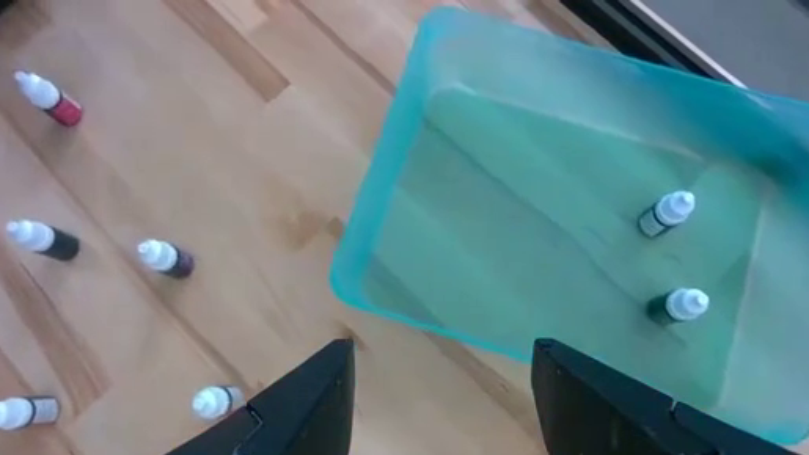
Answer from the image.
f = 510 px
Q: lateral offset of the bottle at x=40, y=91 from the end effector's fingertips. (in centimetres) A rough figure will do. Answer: Left: 25 cm.
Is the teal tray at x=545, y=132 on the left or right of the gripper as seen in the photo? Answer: Right.
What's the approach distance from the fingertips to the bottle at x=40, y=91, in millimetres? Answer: 254 mm.
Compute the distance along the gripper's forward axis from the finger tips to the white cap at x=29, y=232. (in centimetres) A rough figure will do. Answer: 20 cm.
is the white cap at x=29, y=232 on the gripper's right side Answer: Nope.
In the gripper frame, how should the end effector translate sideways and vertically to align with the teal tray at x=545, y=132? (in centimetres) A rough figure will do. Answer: Right: 9 cm and up: 3 cm.
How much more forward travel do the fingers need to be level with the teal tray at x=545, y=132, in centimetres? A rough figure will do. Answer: 27 cm.
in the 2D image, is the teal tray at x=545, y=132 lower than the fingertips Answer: Nope.
